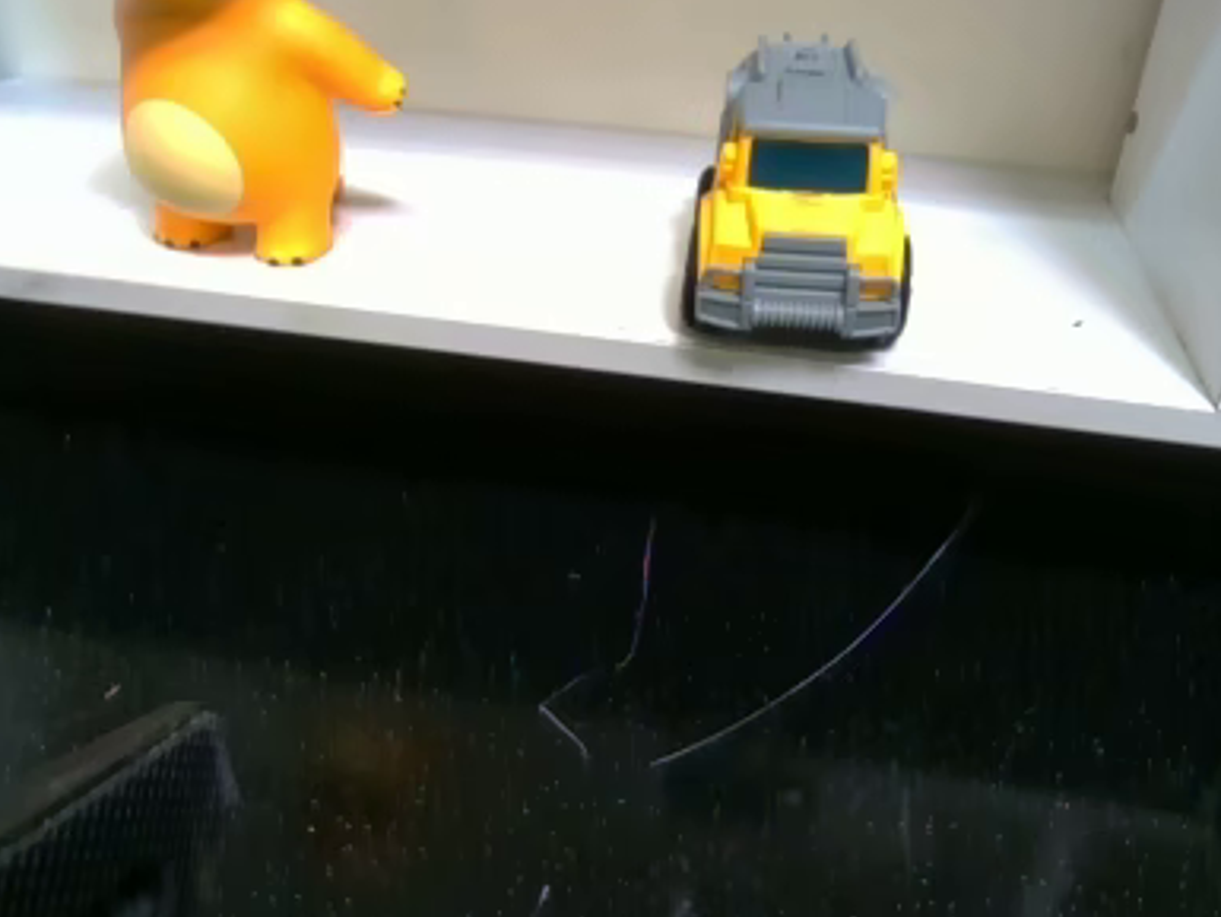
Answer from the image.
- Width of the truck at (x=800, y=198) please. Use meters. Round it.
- about 0.05 meters
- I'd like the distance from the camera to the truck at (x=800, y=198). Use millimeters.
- about 274 millimeters
